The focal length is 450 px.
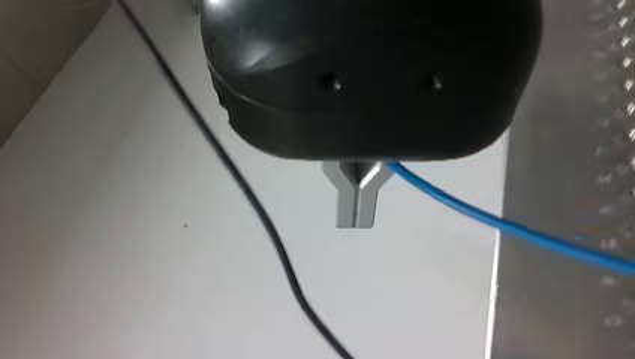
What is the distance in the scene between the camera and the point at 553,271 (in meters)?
0.224

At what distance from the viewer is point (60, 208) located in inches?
16.42

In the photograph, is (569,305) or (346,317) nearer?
(569,305)

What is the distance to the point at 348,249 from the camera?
0.909 feet

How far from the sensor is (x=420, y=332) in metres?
0.231

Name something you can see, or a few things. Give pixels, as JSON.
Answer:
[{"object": "black wire", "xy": [253, 199]}]

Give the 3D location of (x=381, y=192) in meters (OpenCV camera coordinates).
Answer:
(0.038, -0.001, 0.294)

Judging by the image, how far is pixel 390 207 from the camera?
11.18 inches

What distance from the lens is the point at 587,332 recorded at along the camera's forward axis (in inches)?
8.00

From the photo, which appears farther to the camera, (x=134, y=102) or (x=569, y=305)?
(x=134, y=102)

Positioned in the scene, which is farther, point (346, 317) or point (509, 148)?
point (509, 148)

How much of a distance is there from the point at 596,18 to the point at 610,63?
0.047m

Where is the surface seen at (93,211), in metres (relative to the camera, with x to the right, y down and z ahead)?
(-0.199, 0.016, 0.397)

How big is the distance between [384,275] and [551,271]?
8.5 cm

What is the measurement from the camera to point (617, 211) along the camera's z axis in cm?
23.1

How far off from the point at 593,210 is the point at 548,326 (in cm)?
6.8

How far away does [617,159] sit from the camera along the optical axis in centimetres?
24.7

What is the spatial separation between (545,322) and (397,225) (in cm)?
9.4
